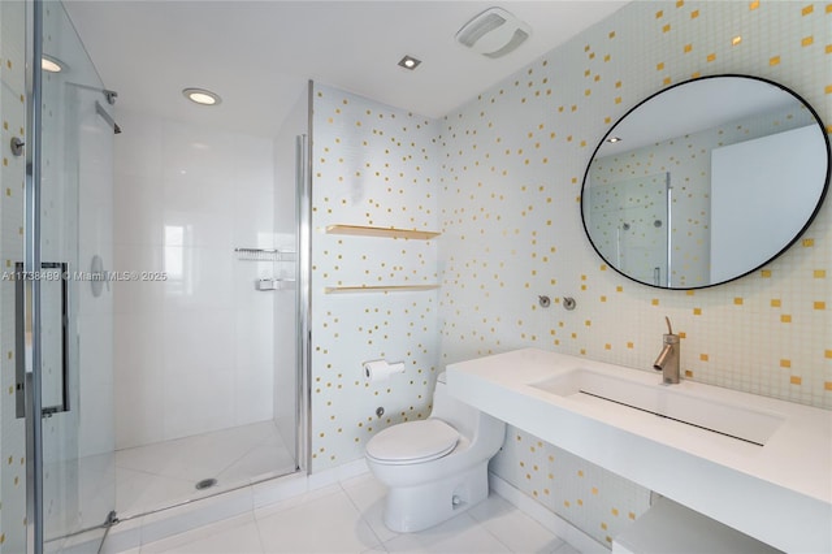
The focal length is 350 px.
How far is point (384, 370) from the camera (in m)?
2.176
